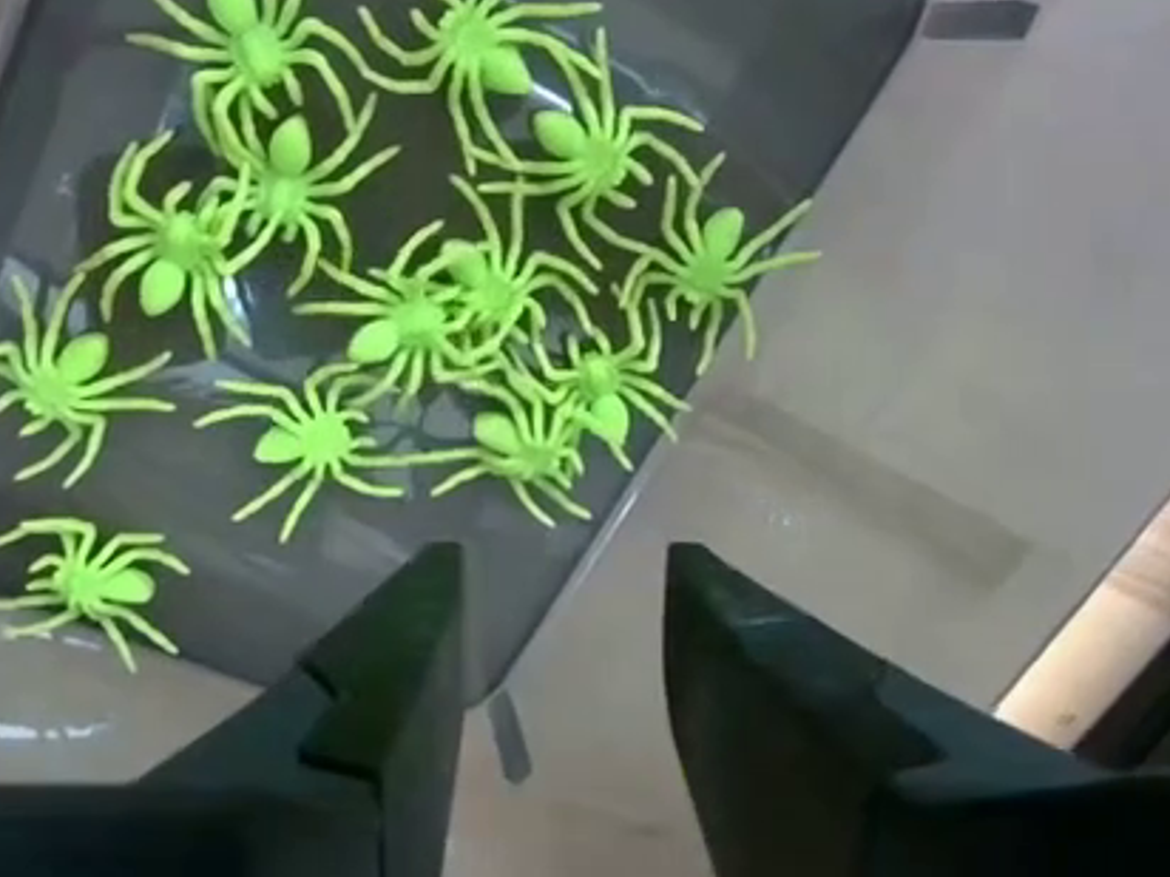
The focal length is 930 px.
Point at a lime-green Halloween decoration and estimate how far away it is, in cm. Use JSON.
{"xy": [288, 180], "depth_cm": 13.8}
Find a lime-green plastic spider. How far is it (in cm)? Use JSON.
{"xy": [92, 583], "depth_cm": 16.2}
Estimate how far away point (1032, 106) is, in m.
0.157
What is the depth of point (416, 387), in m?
0.155
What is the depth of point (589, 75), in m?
0.140
